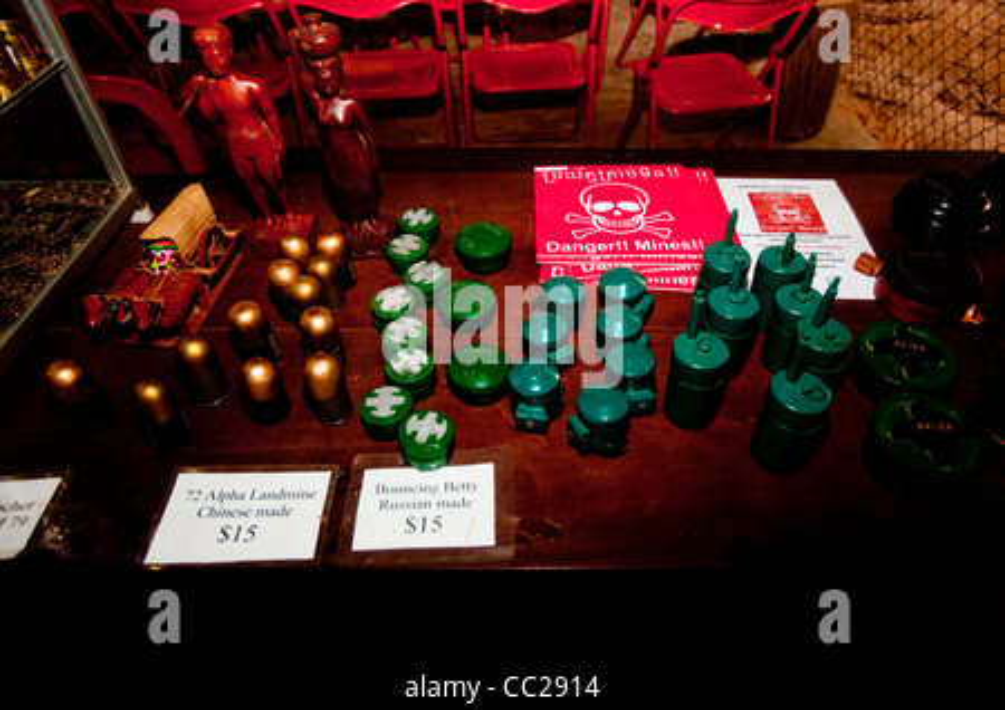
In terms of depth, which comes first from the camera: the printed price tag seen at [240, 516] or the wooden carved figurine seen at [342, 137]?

The printed price tag

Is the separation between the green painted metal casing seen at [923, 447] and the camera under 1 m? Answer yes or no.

Yes

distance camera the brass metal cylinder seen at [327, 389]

Approx. 0.783 m

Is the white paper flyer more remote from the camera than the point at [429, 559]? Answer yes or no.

Yes

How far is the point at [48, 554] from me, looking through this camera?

Approx. 0.733 m

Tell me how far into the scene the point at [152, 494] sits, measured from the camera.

Approx. 0.773 m

